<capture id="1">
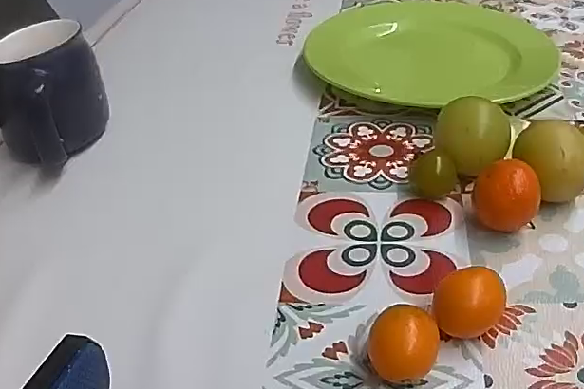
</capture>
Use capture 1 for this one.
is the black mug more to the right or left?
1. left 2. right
1.
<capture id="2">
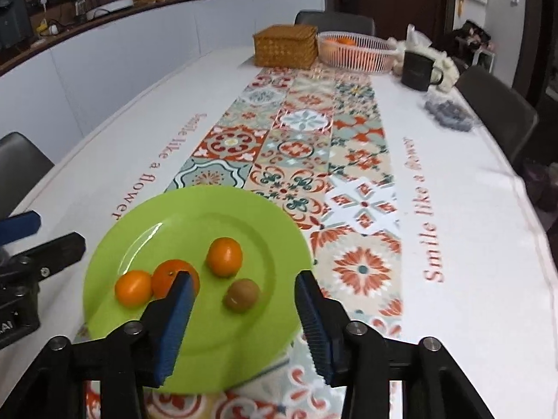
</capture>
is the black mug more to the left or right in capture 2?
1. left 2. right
2.
